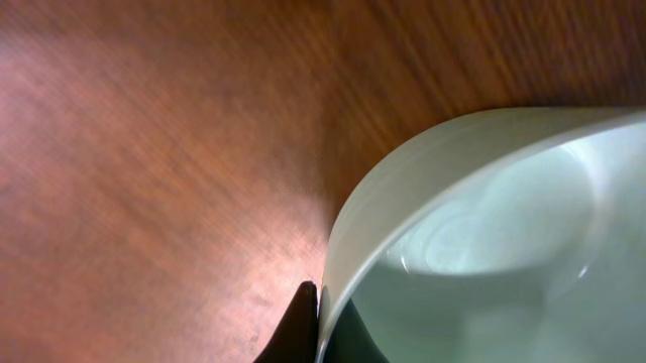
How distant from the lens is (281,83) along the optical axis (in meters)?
0.09

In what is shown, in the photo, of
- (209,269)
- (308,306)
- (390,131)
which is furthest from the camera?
(209,269)

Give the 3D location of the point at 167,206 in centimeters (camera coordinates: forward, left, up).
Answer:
(10.7, 5.1, -0.8)

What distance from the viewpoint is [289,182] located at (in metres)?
0.10

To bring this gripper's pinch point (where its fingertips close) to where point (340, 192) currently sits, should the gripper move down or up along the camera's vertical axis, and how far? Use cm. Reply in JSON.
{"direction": "up", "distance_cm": 3.1}

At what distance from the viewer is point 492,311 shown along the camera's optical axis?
13.2 centimetres

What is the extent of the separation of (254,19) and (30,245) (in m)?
0.11

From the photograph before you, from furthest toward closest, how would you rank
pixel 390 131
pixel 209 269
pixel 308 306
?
pixel 209 269 → pixel 390 131 → pixel 308 306

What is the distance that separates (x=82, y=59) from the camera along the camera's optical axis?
0.09 m

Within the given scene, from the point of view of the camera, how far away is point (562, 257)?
0.12 m

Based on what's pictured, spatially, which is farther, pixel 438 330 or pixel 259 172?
pixel 438 330

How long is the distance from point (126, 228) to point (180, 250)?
19 mm

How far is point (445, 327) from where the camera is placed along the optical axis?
0.13 meters

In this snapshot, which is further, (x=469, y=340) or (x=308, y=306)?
(x=469, y=340)

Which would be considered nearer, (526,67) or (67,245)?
(526,67)

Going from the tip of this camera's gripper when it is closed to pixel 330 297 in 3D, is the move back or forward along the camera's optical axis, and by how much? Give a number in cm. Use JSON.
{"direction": "back", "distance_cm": 1.9}

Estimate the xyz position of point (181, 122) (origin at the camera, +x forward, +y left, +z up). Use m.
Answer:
(0.094, 0.041, 0.017)

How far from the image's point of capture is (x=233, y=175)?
0.336 feet

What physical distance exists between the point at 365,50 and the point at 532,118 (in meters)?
0.05

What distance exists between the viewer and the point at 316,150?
0.10 metres

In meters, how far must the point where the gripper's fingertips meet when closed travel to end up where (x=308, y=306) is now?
0.02

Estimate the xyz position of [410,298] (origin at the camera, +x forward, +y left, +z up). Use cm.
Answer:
(12.8, -3.4, -4.6)

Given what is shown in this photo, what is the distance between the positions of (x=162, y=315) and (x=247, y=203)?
6.7 centimetres

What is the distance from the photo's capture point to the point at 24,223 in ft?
0.36

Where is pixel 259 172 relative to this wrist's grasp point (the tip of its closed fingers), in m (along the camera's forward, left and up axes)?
(0.007, 0.019, 0.037)

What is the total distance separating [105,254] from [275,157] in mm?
73
